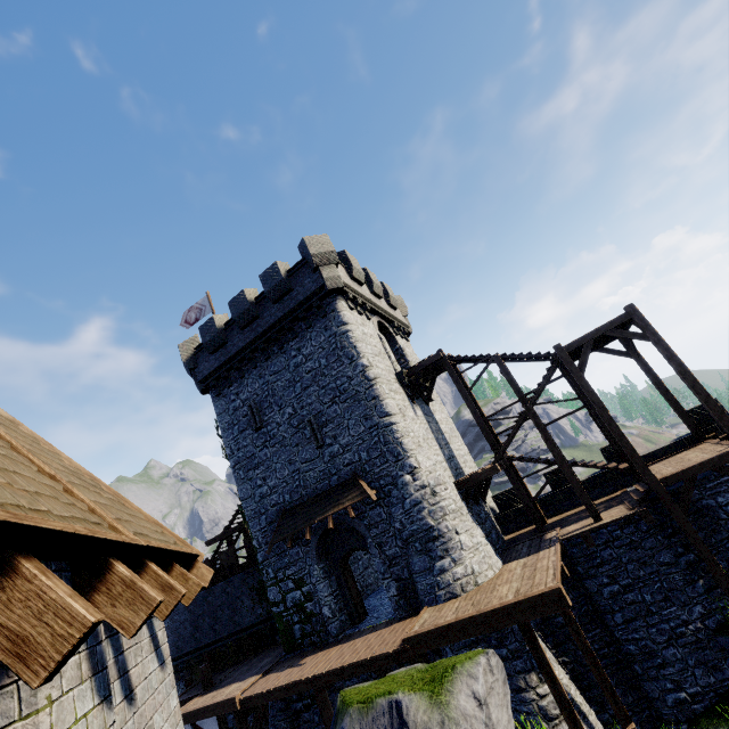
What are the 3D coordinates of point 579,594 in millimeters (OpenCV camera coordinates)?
(8090, 8648, 13734)

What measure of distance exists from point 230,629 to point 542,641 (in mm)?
16239

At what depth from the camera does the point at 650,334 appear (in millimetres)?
13914

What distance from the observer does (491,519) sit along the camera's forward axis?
59.6 ft

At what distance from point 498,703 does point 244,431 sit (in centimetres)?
1734

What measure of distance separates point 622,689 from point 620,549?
4.34 m

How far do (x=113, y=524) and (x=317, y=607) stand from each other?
15.7m

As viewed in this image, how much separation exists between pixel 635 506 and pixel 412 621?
9308 millimetres

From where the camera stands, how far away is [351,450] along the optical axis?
16.5 m

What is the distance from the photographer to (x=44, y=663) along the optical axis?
1.64 meters

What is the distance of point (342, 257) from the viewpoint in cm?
2052

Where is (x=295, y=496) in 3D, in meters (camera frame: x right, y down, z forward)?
(-3.31, 6.32, 17.50)

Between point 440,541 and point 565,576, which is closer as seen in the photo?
point 565,576

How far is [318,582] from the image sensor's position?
1602cm

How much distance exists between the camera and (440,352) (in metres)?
18.6

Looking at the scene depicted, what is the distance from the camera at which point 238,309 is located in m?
19.8

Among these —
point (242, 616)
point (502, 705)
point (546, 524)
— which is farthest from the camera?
point (242, 616)

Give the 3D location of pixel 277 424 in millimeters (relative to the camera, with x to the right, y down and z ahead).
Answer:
(-4460, 3061, 18656)

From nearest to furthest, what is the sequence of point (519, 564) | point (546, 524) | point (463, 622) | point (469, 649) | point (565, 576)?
point (463, 622) → point (565, 576) → point (469, 649) → point (519, 564) → point (546, 524)

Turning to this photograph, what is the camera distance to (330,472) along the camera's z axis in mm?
16797

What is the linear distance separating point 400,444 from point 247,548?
13.1 m

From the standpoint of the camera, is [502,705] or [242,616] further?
[242,616]

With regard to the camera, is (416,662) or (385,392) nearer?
(416,662)
